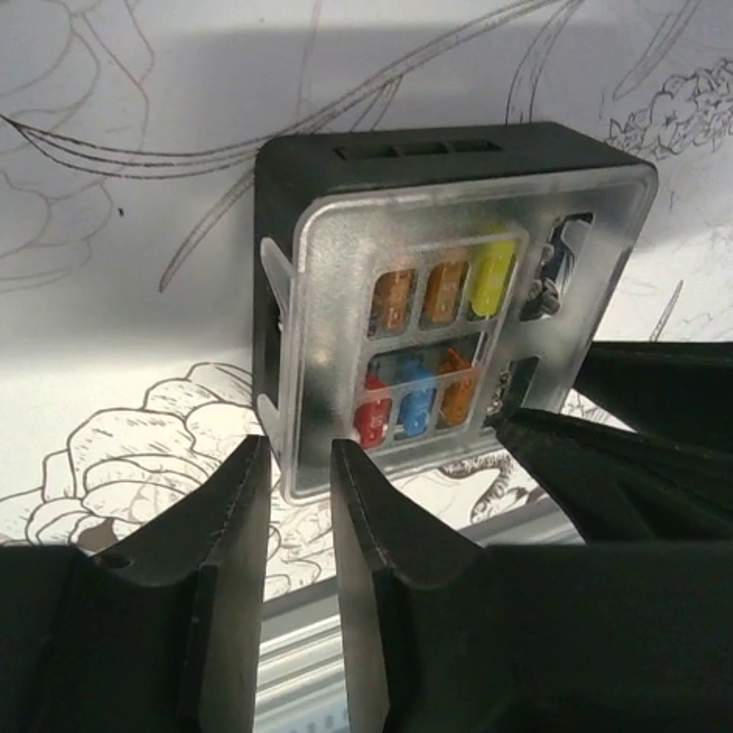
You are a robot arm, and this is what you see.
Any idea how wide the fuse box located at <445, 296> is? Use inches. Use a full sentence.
Width-wise, the fuse box located at <445, 296> comes in at 3.5 inches.

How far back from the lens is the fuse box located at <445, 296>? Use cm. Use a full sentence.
The z-distance from the camera to the fuse box located at <445, 296> is 13.4 centimeters.

